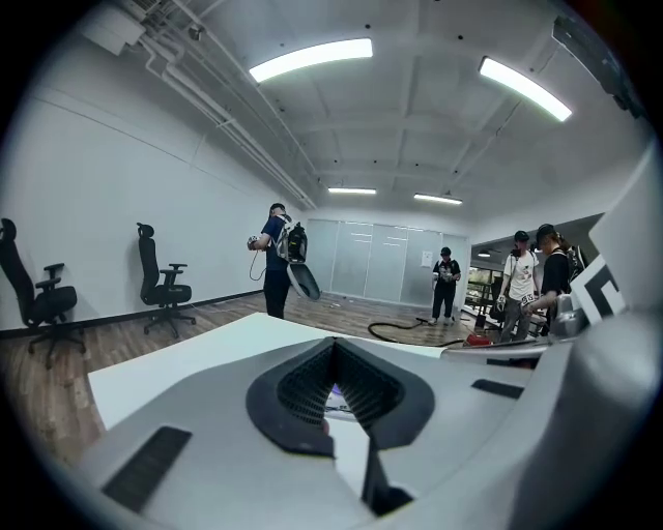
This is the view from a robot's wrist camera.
From where the picture was taken, the surface at (413, 201) is about 4.23 m away.
The camera is separated from the surface at (461, 159) by 2.46 m.
The straight-line distance between the surface at (413, 201) and the surface at (344, 323) is 4.06 m.
Between the surface at (230, 353) and the surface at (348, 198), the nearer to the camera turns out to be the surface at (230, 353).
The depth of the surface at (344, 323) is 2.44 m.
From the lens, the surface at (290, 210) is about 4.26 m away.
Measured in 3D, the distance from the surface at (290, 210) to the surface at (461, 159) is 4.46 m.
A string stretched from the surface at (230, 353) to the surface at (348, 198) would measure 5.02 m.
